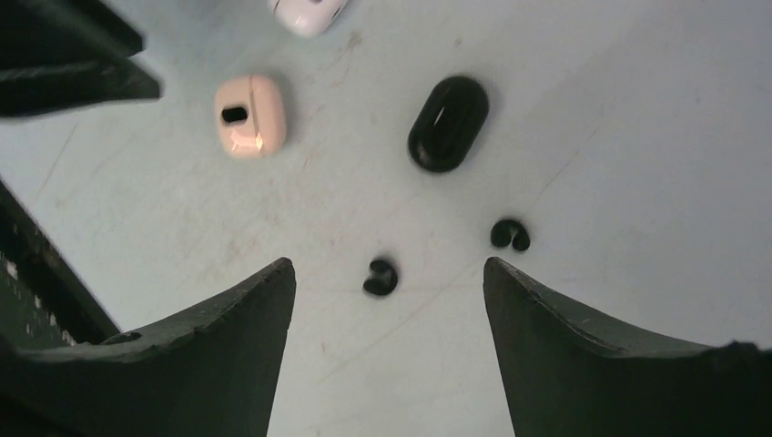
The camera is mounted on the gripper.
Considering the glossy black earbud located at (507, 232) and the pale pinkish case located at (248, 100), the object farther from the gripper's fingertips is the pale pinkish case.
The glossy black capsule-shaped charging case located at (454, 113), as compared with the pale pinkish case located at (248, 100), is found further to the right in the image.
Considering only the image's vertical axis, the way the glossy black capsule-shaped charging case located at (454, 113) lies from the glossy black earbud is up.
